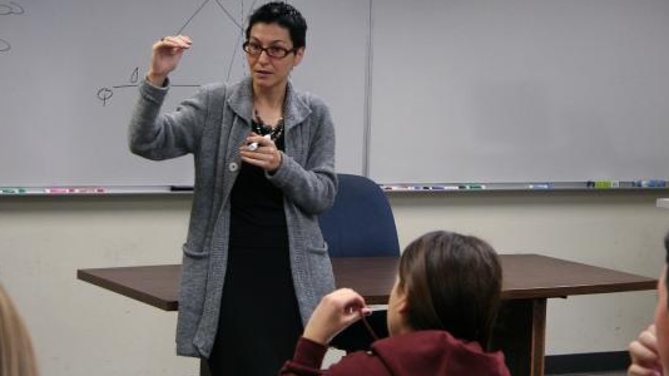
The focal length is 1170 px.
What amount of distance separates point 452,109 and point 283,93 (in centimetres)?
200

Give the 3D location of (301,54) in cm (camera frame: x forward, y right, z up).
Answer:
(311, -9, 35)

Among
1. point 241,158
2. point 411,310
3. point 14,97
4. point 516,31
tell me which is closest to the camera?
point 411,310

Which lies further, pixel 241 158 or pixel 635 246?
pixel 635 246

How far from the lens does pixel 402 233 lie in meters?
5.02

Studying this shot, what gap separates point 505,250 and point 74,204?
194 centimetres

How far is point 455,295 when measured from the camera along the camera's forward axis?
2.00m

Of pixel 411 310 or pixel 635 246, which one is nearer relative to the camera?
pixel 411 310

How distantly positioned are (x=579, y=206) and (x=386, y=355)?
3676 mm

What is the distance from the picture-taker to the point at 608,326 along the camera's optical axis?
560 centimetres

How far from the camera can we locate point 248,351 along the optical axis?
2997mm

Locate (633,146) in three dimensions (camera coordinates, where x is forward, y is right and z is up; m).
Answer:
(5.38, 1.38, 0.19)

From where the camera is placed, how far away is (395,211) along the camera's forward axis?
4.99m

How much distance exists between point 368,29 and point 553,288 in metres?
1.63

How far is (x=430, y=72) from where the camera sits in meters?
4.95

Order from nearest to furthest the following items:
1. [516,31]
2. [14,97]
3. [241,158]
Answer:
[241,158], [14,97], [516,31]

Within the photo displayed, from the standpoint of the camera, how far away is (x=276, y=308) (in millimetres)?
3033

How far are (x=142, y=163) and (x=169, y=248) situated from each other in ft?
1.30

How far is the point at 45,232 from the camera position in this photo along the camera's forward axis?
4.47 meters

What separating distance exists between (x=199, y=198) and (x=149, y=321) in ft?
6.00

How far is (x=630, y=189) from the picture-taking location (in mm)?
5455

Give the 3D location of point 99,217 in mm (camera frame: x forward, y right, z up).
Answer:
(4528, -904, -113)

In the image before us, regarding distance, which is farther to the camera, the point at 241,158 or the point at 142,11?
the point at 142,11
